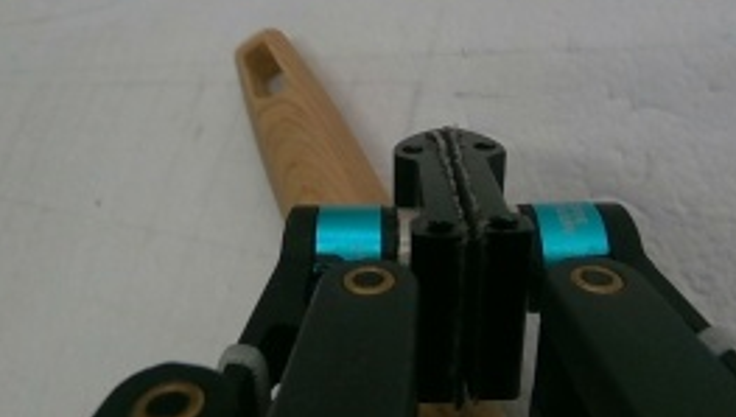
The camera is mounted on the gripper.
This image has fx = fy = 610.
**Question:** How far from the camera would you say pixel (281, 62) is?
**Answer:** Looks like 16.1 cm.

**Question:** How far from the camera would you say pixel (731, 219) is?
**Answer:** Looks like 10.3 cm.

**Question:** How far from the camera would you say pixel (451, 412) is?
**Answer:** Looks like 9.5 cm.

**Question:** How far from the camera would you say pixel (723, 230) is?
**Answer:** Looks like 10.3 cm.

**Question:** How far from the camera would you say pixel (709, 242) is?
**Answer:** Looks like 10.3 cm.

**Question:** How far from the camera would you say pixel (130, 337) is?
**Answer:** Looks like 17.1 cm.

